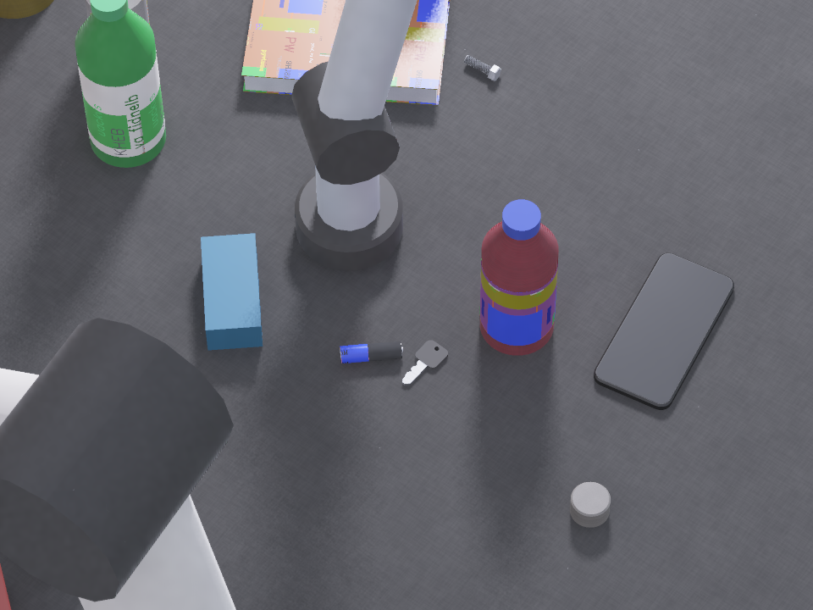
(1) If I'm looking through this camera, how far away is the bolt seen at (483, 68)?
Solution: 2.61 m
(2) What is the direct line distance between the bottle seen at (518, 281) and the bolt seen at (483, 68)?
Solution: 0.31 m
(3) Would you say the battery seen at (371, 352) lies more than 2 m from where the camera is? Write 1 for yes and 0 for no.
Solution: 1
(4) What's the camera's distance to the spot at pixel (784, 83)?
Solution: 2.61 m
(5) From where this photo was taken, how far away is the spot at pixel (154, 518)?
Solution: 1.53 m
(6) What is the direct line distance between the spot at pixel (363, 251) and the battery seen at (371, 352)?
Solution: 0.09 m
(7) the depth at the cylinder seen at (589, 504)?
Solution: 2.35 m
(8) What is the depth value of the spot at pixel (322, 80)?
Solution: 2.38 m
